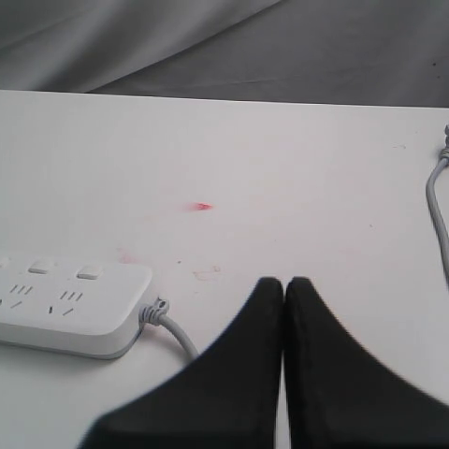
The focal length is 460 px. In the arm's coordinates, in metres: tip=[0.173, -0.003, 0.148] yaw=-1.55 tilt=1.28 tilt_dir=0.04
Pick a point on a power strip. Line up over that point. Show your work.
Power strip: pixel (74, 306)
Spot straight below the gripper: below the image
Offset right in the image: about -0.149 m
Offset up in the image: about 0.139 m
Image right, in the arm's axes = (cos(yaw), sin(yaw)) = (cos(-1.55), sin(-1.55)) = (0.021, -1.000)
Image up, in the arm's axes = (-sin(yaw), cos(yaw)) = (1.000, 0.021)
Move = offset right * image right + offset up * image up = -0.149 * (0.021, -1.000) + 0.139 * (1.000, 0.021) = (0.136, 0.152) m
Target = tip + move = (0.173, -0.003) + (0.136, 0.152) = (0.309, 0.149) m
Length of the move = sqrt(0.136^2 + 0.152^2) = 0.204 m
Lined up already (within 0.02 m)? 0.204 >= 0.02, so no
